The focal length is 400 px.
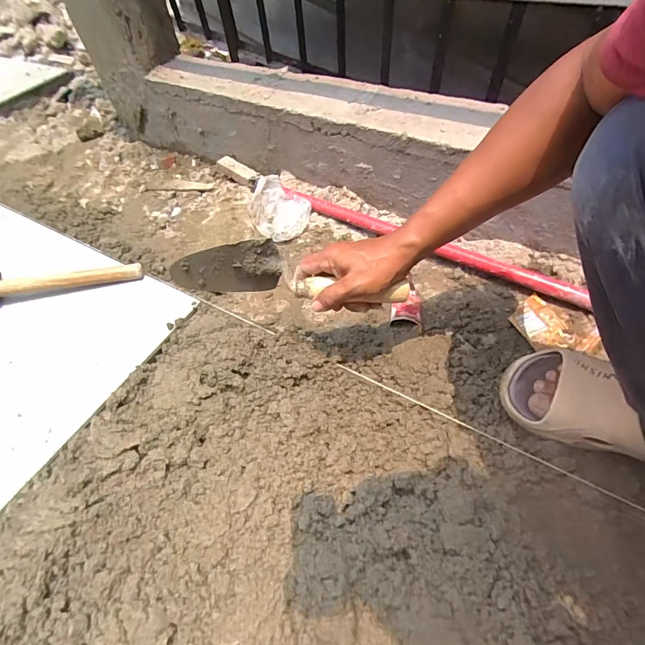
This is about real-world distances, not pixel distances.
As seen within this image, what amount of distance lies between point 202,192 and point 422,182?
449 mm

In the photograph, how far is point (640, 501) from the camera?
455mm

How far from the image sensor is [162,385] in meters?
0.550

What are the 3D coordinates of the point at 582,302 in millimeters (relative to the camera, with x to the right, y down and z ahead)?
(384, -32, 597)

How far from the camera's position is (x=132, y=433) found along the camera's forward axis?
0.507 metres

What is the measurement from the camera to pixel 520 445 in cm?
50.0

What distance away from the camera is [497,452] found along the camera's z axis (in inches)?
19.59

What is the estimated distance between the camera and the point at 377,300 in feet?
1.522

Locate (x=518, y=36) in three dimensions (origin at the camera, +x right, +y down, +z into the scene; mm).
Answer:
(435, -638, 848)

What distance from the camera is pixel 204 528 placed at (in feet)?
1.496

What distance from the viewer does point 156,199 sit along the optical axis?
0.821 metres

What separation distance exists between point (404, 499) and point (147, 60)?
849mm

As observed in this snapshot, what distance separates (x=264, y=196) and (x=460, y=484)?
56.9cm

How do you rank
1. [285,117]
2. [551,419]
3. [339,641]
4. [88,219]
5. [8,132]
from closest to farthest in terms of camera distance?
[339,641]
[551,419]
[285,117]
[88,219]
[8,132]

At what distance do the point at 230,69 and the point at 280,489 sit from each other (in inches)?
28.91

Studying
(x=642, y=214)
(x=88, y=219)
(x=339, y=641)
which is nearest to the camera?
(x=642, y=214)

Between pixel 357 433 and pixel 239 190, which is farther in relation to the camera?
pixel 239 190

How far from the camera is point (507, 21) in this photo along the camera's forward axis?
83.9cm

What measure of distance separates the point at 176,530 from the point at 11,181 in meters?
0.889

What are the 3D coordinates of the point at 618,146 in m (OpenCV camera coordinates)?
(0.177, -0.106, 0.235)

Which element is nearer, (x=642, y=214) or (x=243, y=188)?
(x=642, y=214)

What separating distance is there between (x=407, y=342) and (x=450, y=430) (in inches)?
5.31

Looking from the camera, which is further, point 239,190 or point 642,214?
point 239,190
